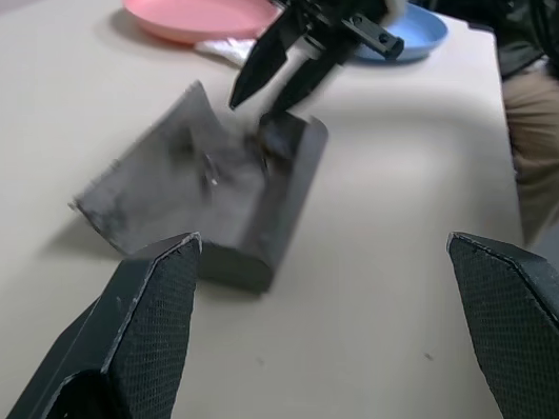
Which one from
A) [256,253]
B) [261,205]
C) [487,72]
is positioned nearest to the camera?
[256,253]

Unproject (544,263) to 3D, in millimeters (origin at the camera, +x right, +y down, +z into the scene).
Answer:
(49, 10, 74)

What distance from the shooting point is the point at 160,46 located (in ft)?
1.53

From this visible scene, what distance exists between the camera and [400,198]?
1.005 ft

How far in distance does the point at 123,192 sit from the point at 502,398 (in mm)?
221

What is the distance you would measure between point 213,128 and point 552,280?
28.7cm

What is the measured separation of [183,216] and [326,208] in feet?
0.32

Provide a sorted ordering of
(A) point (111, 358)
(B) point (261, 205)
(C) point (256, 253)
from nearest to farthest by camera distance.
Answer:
(A) point (111, 358) → (C) point (256, 253) → (B) point (261, 205)

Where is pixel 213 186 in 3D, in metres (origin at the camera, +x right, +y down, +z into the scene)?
(-0.048, -0.016, 0.300)

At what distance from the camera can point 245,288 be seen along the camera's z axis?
233 millimetres

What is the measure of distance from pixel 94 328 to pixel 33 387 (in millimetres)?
11

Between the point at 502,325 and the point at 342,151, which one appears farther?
the point at 342,151

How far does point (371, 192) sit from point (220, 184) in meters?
0.11

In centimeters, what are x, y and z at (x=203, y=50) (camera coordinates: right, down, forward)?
(-8.4, -17.7, 45.7)

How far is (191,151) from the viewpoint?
0.30m

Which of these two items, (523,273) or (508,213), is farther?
(508,213)

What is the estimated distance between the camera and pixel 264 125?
323mm

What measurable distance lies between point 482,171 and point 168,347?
0.33 metres

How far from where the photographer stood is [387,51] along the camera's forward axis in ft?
0.82

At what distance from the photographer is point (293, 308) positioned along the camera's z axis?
0.744ft

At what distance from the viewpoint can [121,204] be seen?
0.798 ft

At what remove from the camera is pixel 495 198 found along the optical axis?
12.53 inches
